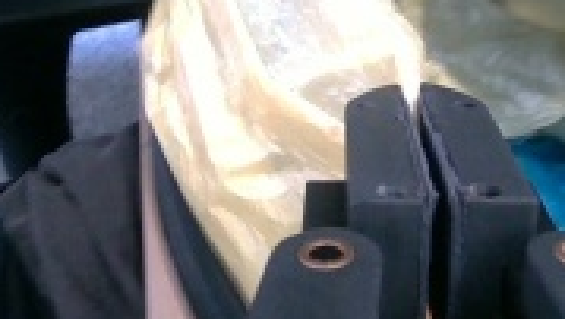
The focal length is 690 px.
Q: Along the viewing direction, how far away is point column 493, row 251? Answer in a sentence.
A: I'd say 3.1 inches.
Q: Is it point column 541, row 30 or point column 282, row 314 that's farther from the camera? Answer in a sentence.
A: It's point column 541, row 30.
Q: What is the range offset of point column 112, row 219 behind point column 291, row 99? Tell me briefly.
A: Looks like 14.0 inches.
